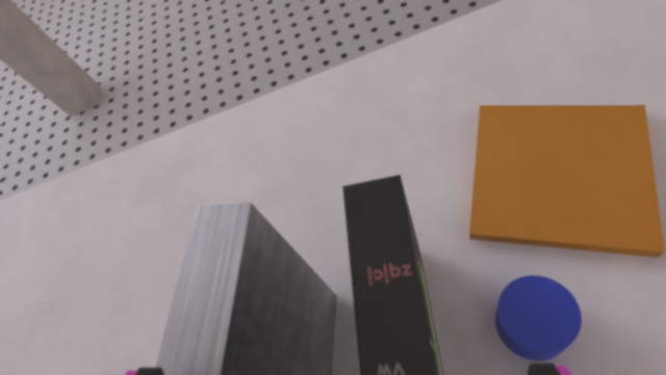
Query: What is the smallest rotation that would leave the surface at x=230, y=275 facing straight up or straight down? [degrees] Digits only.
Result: 0
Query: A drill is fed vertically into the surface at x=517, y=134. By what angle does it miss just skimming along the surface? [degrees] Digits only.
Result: 90
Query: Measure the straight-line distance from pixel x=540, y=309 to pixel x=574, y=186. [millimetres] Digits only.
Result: 84
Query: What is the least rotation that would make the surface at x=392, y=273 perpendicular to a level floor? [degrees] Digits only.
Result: 90
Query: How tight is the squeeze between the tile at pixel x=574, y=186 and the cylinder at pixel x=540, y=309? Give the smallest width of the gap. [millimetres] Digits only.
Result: 26
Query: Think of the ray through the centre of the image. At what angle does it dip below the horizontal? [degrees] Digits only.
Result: 56
